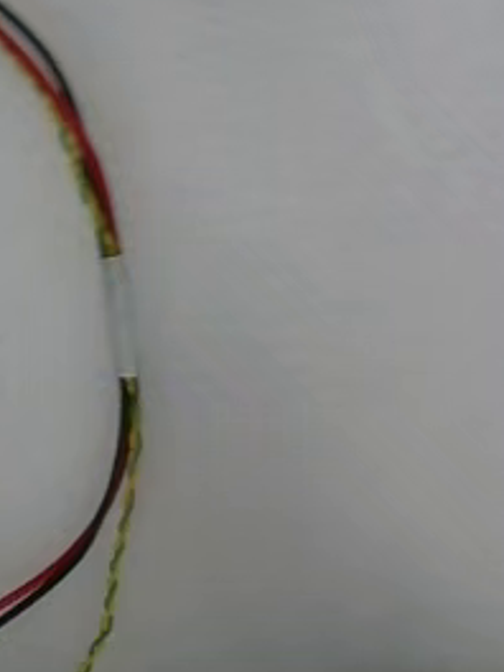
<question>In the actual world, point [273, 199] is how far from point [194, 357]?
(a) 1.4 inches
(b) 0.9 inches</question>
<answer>a</answer>
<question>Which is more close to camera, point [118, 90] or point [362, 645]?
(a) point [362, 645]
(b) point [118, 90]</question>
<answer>b</answer>
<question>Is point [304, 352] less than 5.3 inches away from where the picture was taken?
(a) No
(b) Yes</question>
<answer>a</answer>
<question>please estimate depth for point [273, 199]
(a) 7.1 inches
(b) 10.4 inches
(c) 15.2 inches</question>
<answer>a</answer>
